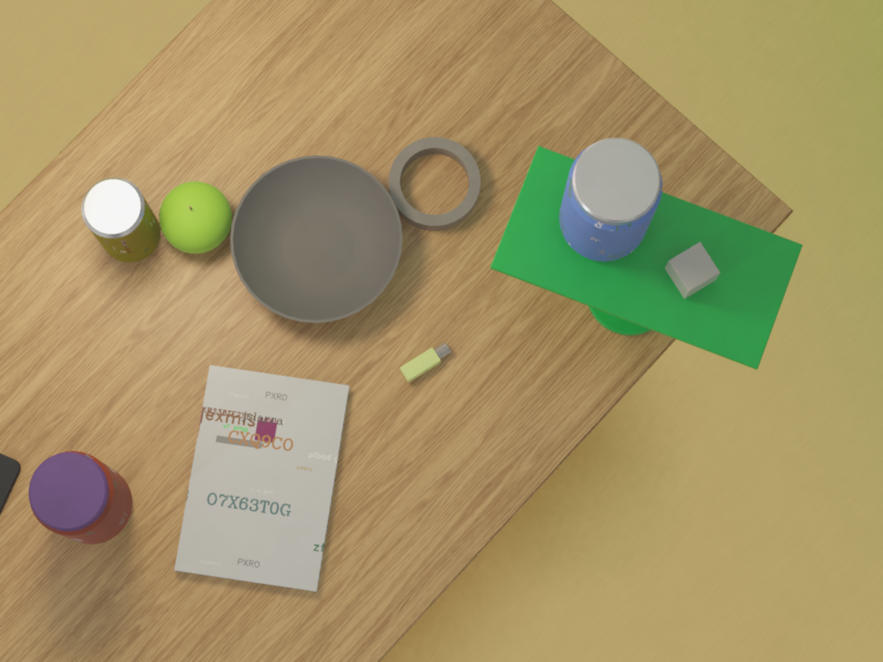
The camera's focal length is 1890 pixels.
dist the surface at column 652, row 302 to the bowl at column 316, row 239? Reply in plain English.
Answer:
Roughly 41 centimetres.
The jar at column 80, row 498 is how far from the camera? Reply in plain English.
Answer:
It's 189 centimetres away.
What distance separates the plug at column 424, row 362 from the jar at column 80, row 498? Reply in plain English.
Answer:
~40 centimetres
the camera and the plug at column 424, row 362 more than 120 centimetres apart? Reply YES or NO.
Answer:
YES
How far back is the surface at column 700, row 358 relative to the bowl at column 316, row 239, as seen by the camera? Reply in plain English.
Answer:
Roughly 76 centimetres farther from the camera.
